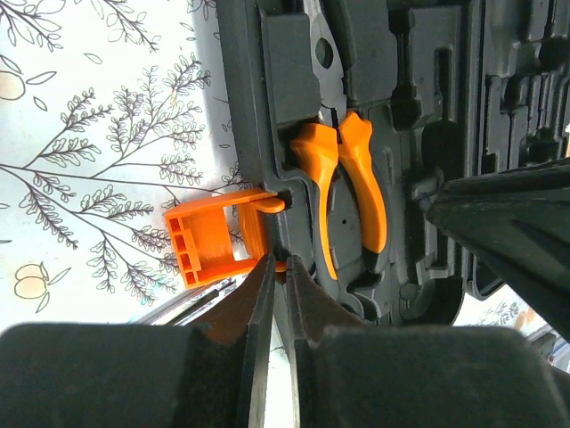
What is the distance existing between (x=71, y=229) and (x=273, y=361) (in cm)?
13.0

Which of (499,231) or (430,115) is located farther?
(430,115)

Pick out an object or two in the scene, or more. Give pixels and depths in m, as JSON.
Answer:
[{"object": "orange latch", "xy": [209, 242], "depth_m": 0.150}]

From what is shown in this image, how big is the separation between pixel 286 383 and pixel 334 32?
19.4 cm

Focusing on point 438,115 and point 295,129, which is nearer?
point 295,129

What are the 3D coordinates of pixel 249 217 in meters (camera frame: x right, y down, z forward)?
(-0.016, -0.001, 0.147)

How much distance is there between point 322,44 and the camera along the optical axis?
148 mm

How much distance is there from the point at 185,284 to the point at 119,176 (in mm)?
52

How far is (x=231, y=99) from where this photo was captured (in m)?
0.133

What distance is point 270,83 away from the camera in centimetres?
12.9

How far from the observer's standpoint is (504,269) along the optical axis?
0.472ft

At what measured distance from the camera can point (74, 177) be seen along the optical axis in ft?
0.408

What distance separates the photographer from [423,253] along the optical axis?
0.729 ft

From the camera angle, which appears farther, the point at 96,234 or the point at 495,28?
the point at 495,28

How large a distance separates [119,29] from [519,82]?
10.71 inches

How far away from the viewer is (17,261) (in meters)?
0.120

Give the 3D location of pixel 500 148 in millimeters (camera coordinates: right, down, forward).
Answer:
(155, -51, 249)

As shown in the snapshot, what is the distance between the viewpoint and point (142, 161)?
13.6 centimetres
